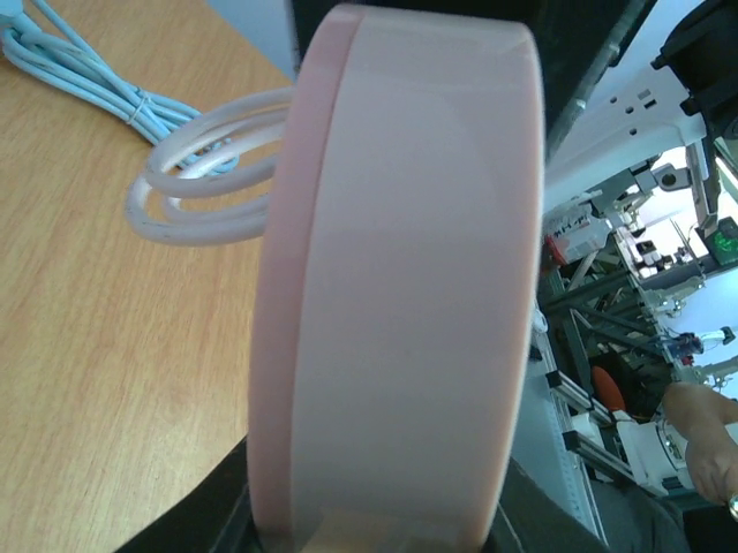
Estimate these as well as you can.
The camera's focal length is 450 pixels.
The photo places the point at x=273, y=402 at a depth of 0.055 m.
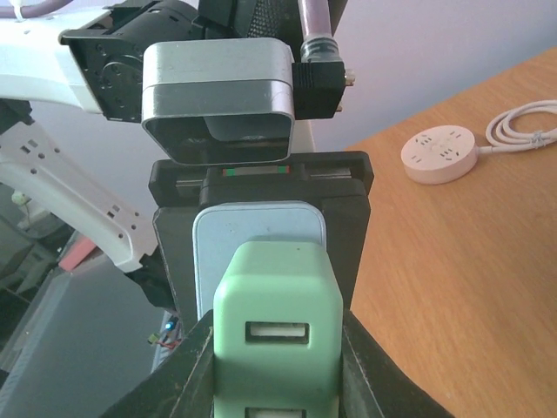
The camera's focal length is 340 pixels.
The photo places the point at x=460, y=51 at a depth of 0.620 m.
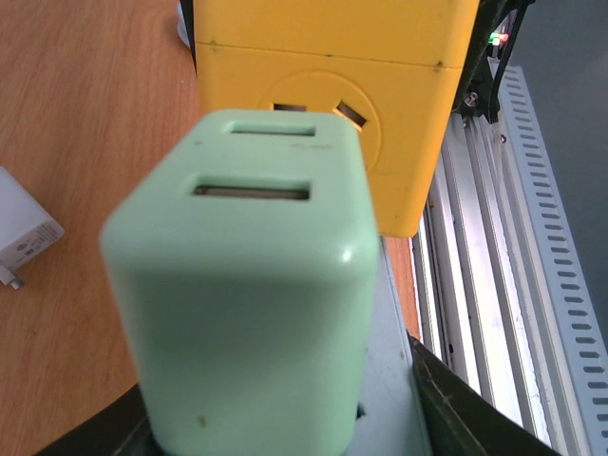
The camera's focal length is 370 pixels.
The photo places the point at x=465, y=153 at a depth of 0.351 m.
